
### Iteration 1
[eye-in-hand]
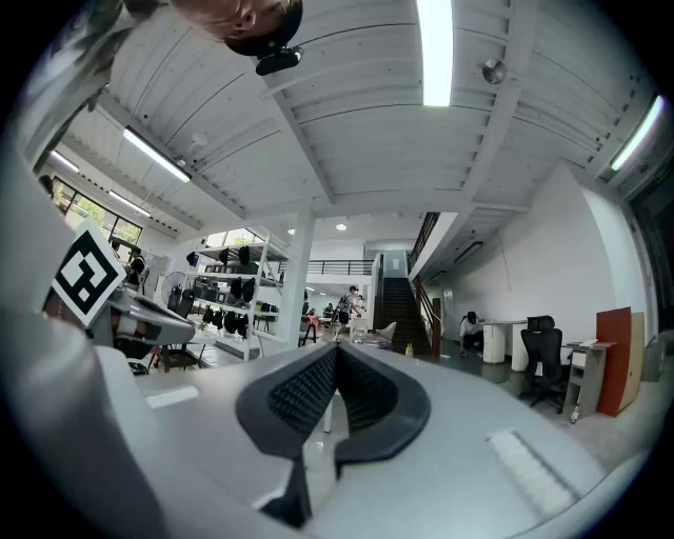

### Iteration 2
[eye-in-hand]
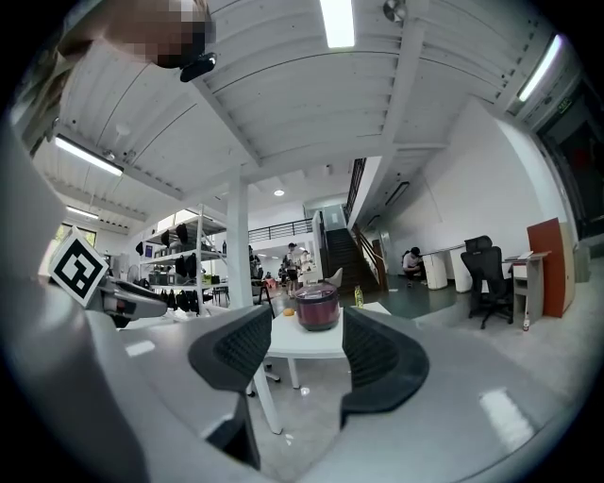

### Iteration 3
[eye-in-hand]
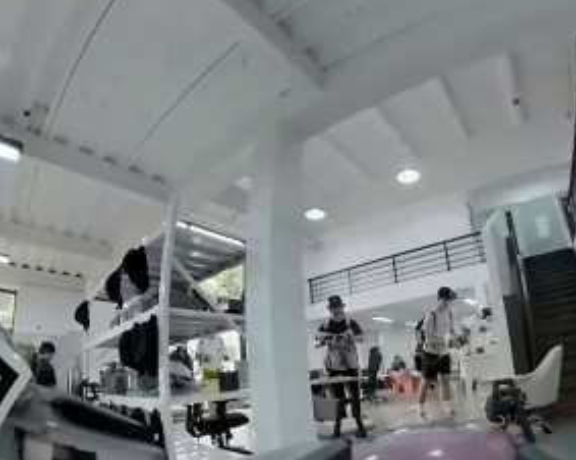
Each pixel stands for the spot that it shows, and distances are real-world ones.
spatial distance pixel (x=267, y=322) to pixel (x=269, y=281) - 0.21 m
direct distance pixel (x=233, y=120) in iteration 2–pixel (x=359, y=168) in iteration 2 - 3.31 m
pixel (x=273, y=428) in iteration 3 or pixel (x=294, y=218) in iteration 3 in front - Pixel (x=273, y=428) in iteration 3
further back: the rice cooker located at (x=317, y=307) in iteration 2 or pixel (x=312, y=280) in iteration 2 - Pixel (x=312, y=280) in iteration 2
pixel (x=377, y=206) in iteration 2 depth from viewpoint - 4.45 m
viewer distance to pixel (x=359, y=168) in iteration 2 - 3.58 m
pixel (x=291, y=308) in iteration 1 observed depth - 1.94 m
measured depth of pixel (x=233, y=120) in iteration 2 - 1.30 m
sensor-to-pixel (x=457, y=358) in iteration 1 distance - 2.51 m
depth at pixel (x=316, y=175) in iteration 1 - 1.77 m
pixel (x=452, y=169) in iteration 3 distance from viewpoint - 6.56 m
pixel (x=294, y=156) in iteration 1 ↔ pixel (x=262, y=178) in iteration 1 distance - 0.70 m
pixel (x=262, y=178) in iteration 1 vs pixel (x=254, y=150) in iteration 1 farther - Pixel (x=262, y=178) in iteration 1
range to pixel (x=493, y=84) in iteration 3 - 4.89 m
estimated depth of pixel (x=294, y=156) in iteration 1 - 1.68 m
